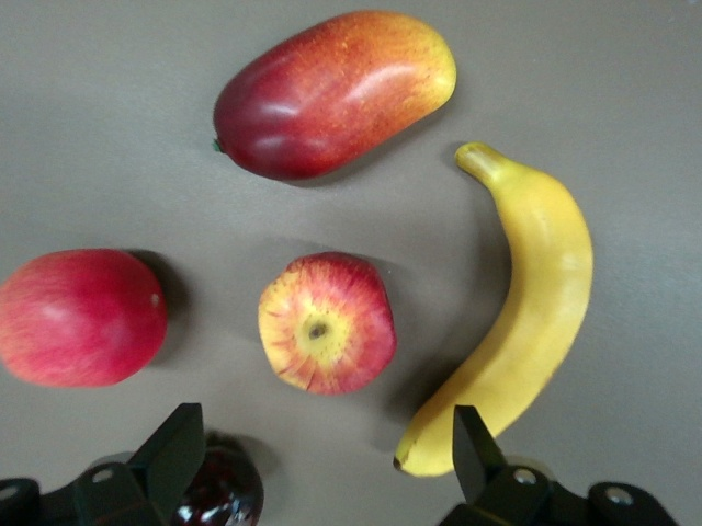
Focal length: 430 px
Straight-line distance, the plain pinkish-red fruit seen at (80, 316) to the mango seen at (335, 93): 6 inches.
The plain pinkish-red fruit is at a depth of 8 inches.
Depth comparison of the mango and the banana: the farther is the banana.
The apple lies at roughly 8 inches from the camera.
